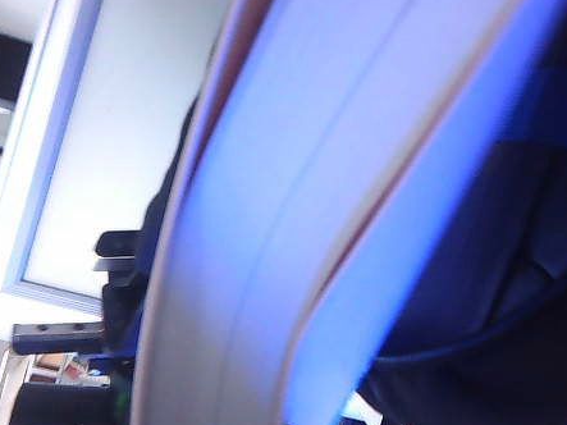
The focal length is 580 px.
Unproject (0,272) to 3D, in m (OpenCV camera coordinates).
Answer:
(-0.295, 0.062, 0.610)

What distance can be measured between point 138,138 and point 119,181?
0.05m

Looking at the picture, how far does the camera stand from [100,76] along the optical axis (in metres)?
0.64

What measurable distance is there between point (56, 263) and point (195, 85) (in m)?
0.25

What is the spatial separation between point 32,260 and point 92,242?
0.215 feet

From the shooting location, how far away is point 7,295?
2.025 ft

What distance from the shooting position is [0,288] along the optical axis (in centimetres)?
61.3

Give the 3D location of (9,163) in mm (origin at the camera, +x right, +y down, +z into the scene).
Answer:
(-281, -51, 602)

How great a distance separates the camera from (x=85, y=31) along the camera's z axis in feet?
2.05

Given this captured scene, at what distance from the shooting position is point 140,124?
2.154 ft

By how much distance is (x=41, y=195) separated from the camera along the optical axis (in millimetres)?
631

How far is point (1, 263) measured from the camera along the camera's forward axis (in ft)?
2.00

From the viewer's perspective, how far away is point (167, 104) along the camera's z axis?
662mm

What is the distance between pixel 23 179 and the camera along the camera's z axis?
1.984 feet

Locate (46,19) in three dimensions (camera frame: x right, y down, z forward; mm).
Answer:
(-242, -197, 600)

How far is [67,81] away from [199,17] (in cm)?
16.3
